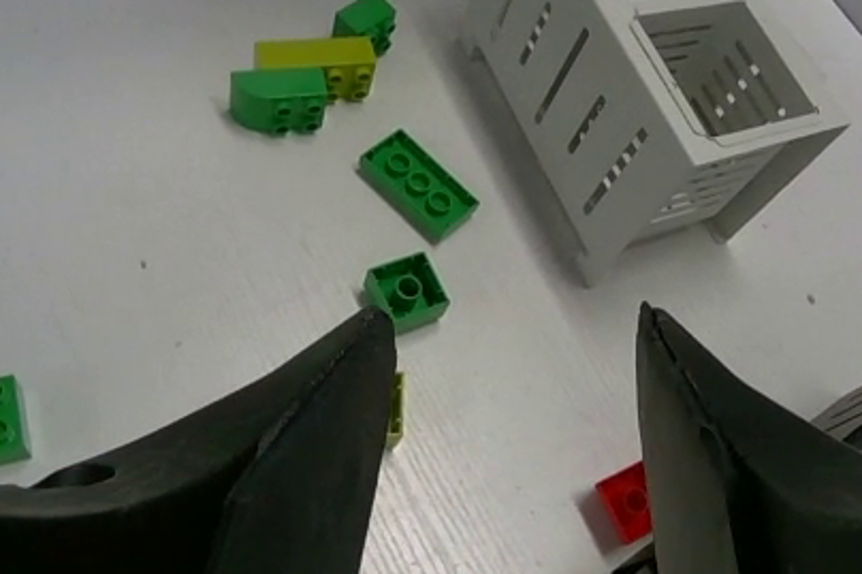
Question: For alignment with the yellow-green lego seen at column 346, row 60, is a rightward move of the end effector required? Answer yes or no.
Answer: no

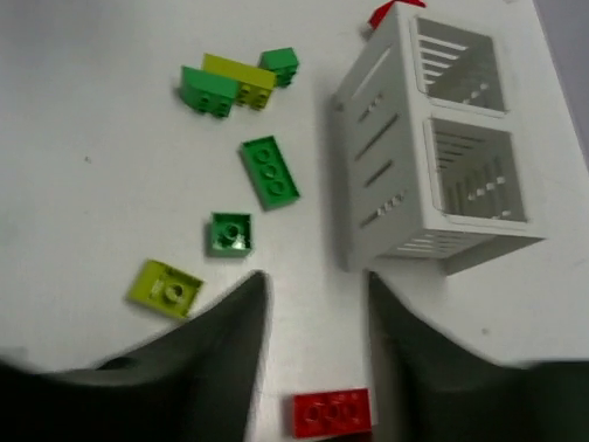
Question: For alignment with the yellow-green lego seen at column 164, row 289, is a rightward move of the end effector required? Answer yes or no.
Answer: no

